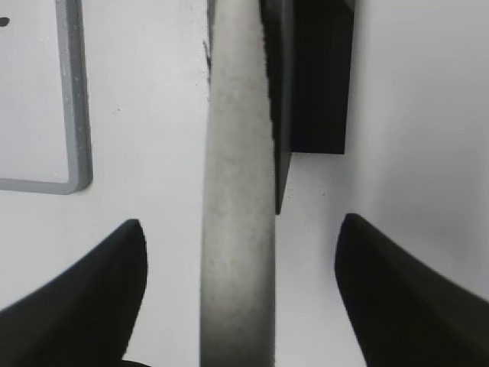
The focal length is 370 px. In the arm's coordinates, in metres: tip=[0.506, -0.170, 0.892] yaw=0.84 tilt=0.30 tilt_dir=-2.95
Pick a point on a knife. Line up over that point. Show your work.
Knife: at (235, 230)
Where the gripper would land: (242, 247)
Offset right in the picture ≈ 0.005 m
Offset up in the picture ≈ 0.019 m
Picture right, in the arm's axes = (cos(yaw), sin(yaw)) = (cos(0.84), sin(0.84)) = (0.667, 0.745)
Picture up, in the arm's axes = (-sin(yaw), cos(yaw)) = (-0.745, 0.667)
Move = offset right * picture right + offset up * picture up = 0.005 * (0.667, 0.745) + 0.019 * (-0.745, 0.667) = (-0.011, 0.016) m
Goal = tip + move = (0.506, -0.170) + (-0.011, 0.016) = (0.495, -0.154) m
Length of the move = sqrt((-0.011)^2 + 0.016^2) = 0.019 m
Lined up already (within 0.02 m)? 0.019 < 0.02, so yes
